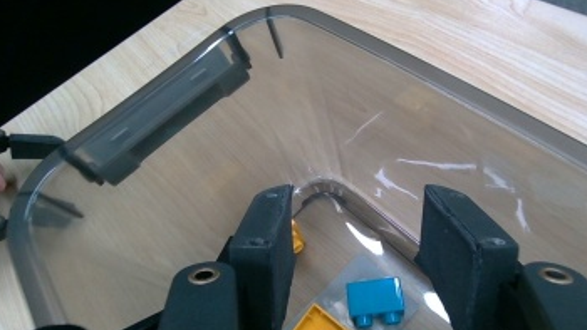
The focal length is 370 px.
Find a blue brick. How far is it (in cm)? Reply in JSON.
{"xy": [374, 295], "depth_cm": 21.0}
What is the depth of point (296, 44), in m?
0.185
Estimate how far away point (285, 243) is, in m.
0.085
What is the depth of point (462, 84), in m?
0.136
